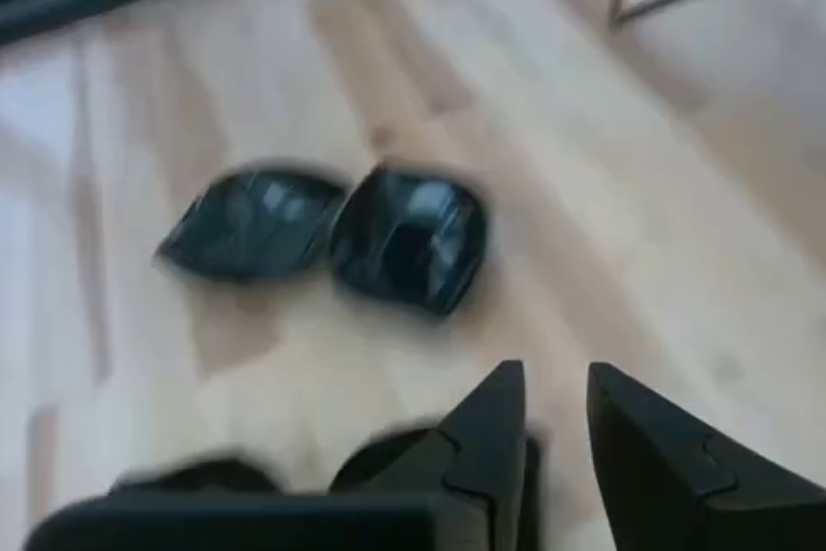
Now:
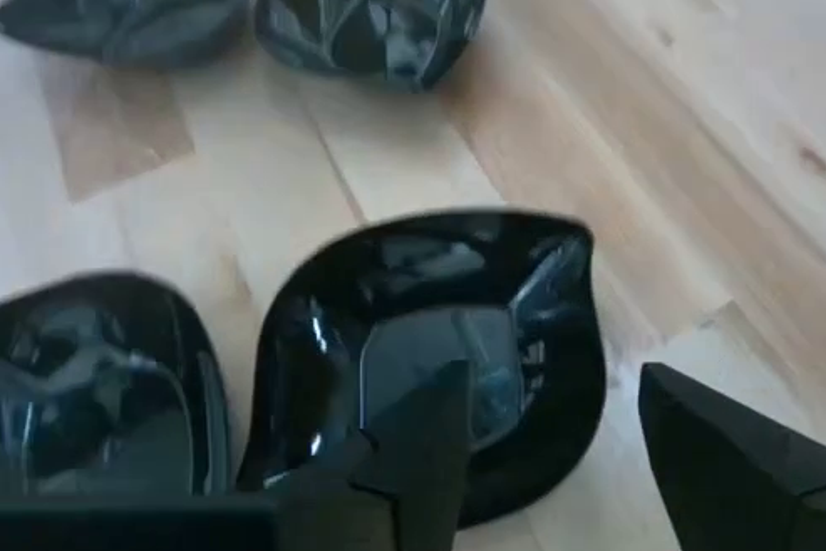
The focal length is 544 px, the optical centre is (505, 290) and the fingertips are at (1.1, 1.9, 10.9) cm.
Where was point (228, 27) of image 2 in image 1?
[312, 252]
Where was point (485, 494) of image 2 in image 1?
out of view
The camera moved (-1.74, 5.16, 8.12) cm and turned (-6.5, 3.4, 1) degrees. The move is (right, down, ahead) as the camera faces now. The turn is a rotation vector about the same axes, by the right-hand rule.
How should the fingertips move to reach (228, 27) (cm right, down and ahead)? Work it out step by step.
In image 1: (312, 252)
Lens distortion: small
Corrected for the turn = (312, 252) rotated by (6.5, -3.4, -1) degrees = (270, 191)
Disparity in y = 191 - 27 = 164 px
Pixels from centre = 191 - 290 = -99 px
Depth = (focal length × move down - pixels from centre × move ahead) / disparity = (544 × 5.16 - (-99) × 8.12) / 164 = (2807.04 - (-803.88)) / 164 = 3610.92 / 164 = 22.0 cm
Right of the camera ≈ -11.3 cm
Down from the camera ≈ -10.8 cm
From the fingertips = (right, down, depth) - fingertips = (-11.3, -10.8, 22.0) - (1.1, 1.9, 10.9) = (-12.4, -12.7, 11.1) cm
Would the fingertips close on that exact spot? no
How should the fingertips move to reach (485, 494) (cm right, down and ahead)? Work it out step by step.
In image 1: out of view, so can't triangulate
Estimated depth ≈ 13.2 cm
Right of the camera = (x - centre x) × depth / focal length = (485 - 505) × 13.2 / 544 = -0.5 cm
Down from the camera = (y - centre y) × depth / focal length = (494 - 290) × 13.2 / 544 = 4.9 cm
From the fingertips = (right, down, depth) - fingertips = (-0.5, 4.9, 13.2) - (1.1, 1.9, 10.9) = (-1.6, 3.0, 2.3) cm
Would the fingertips close on that exact spot? no
